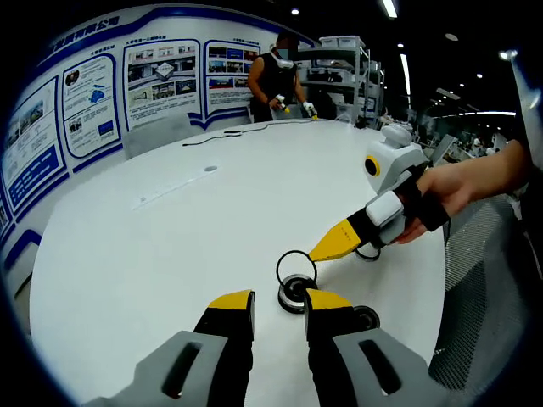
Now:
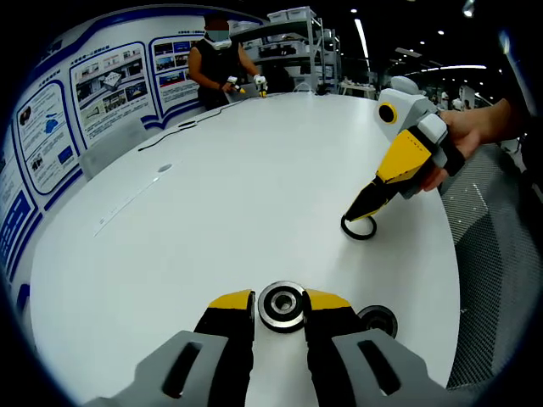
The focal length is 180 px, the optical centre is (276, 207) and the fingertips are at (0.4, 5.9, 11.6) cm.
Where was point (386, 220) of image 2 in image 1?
[390, 250]
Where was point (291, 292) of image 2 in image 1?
[306, 283]
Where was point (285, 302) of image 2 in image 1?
[300, 288]
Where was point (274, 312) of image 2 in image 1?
[291, 294]
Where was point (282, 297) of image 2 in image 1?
[298, 284]
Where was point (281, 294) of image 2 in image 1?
[298, 282]
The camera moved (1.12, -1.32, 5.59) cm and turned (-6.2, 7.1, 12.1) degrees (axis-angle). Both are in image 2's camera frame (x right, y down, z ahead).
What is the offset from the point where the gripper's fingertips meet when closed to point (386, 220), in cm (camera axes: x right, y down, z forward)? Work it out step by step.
Match in image 1: (390, 250)
Lens distortion: too large to triangulate
Estimated depth ≈ 20.3 cm
Right of the camera ≈ 14.3 cm
Down from the camera ≈ 1.7 cm
Offset = (right, down, depth) − fingertips = (14.3, 1.7, 20.3) − (0.4, 5.9, 11.6) = (13.9, -4.2, 8.7) cm
Between the fingers? no
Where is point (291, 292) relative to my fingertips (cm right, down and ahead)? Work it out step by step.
Match in image 1: (306, 283)
Lens distortion: small
With the camera's turn undone = (306, 283) rotated by (6.2, -7.1, -12.1) degrees = (295, 255)
Shift in y = 255 − 292 = -37 px
Pixels from centre = 255 − 207 = 48 px
Depth = (focal length × move down − pixels from centre × move ahead) / shift = (180 × (-1.32) − 48 × 5.59) / (-37) = (-237.6 − 268.32) / (-37) = -505.92 / (-37) = 13.7 cm
Right of the camera ≈ 1.2 cm
Down from the camera ≈ 7.0 cm
Offset = (right, down, depth) − fingertips = (1.2, 7.0, 13.7) − (0.4, 5.9, 11.6) = (0.8, 1.1, 2.1) cm
Between the fingers? no
